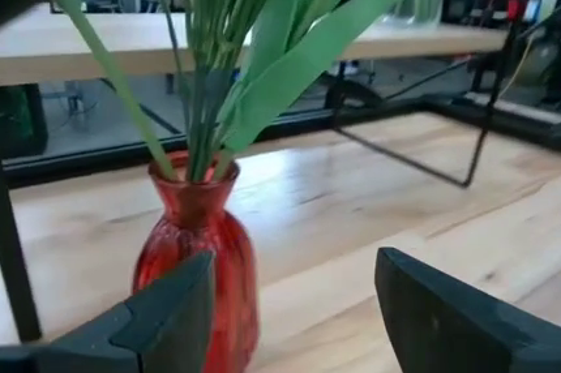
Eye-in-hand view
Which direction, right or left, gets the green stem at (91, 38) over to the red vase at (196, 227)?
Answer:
right
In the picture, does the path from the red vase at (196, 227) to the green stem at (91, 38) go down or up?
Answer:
up
